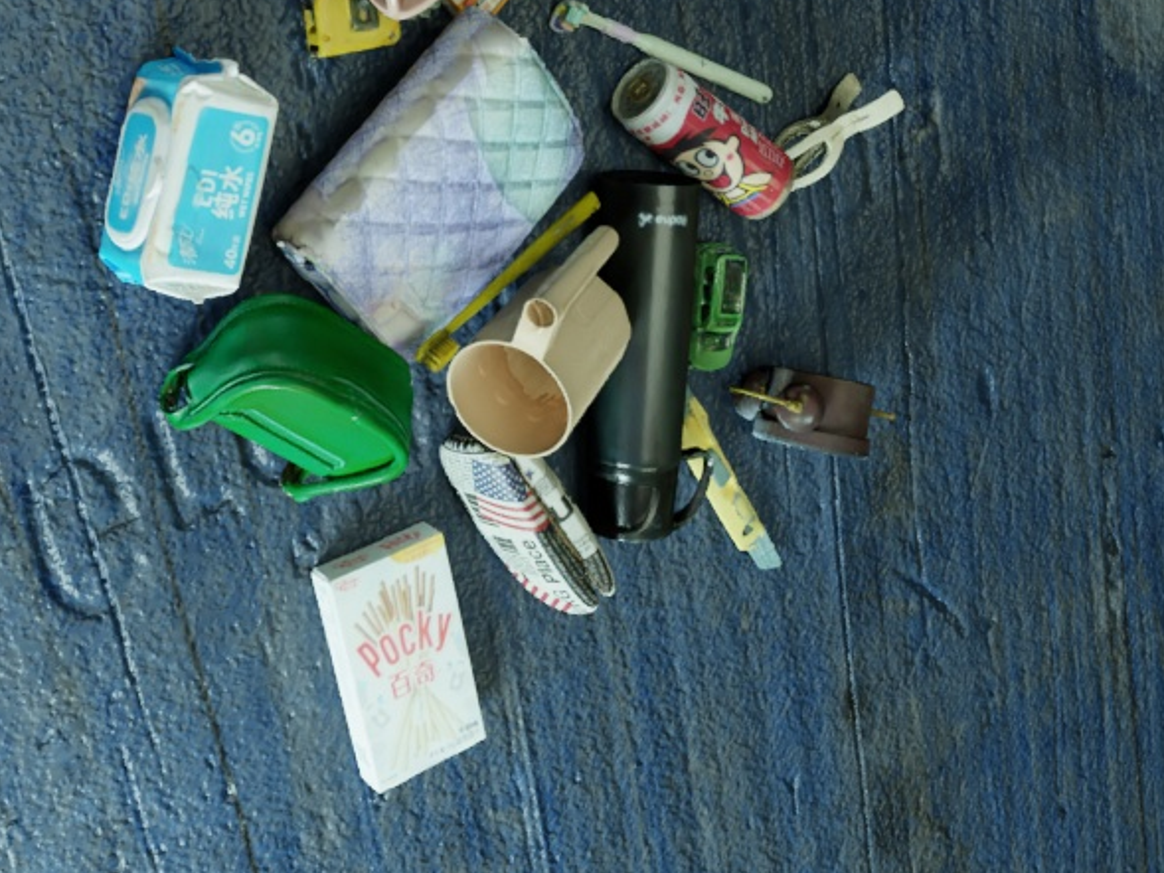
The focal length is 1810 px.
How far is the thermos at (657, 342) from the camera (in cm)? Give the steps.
Edge pixels: (648, 171), (634, 540)
Physical size parallel to the image plane ~ 24.8 cm
Size in pixels = sqrt((648 - 634)**2 + (540 - 171)**2) = 369 px
Depth = focal length * physical size / size in pixels = 1810 * 24.8 / 369 = 121.6 cm
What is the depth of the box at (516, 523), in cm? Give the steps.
Edge pixels: (457, 434), (584, 614)
Physical size parallel to the image plane ~ 14.4 cm
Size in pixels = sqrt((584 - 457)**2 + (614 - 434)**2) = 220 px
Depth = focal length * physical size / size in pixels = 1810 * 14.4 / 220 = 118.5 cm
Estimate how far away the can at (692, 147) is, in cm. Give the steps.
Edge pixels: (622, 76), (784, 200)
Physical size parallel to the image plane ~ 13.8 cm
Size in pixels = sqrt((784 - 622)**2 + (200 - 76)**2) = 204 px
Depth = focal length * physical size / size in pixels = 1810 * 13.8 / 204 = 122.4 cm
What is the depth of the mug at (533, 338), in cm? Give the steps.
Edge pixels: (446, 393), (618, 238)
Physical size parallel to the image plane ~ 14.4 cm
Size in pixels = sqrt((618 - 446)**2 + (393 - 238)**2) = 232 px
Depth = focal length * physical size / size in pixels = 1810 * 14.4 / 232 = 112.3 cm
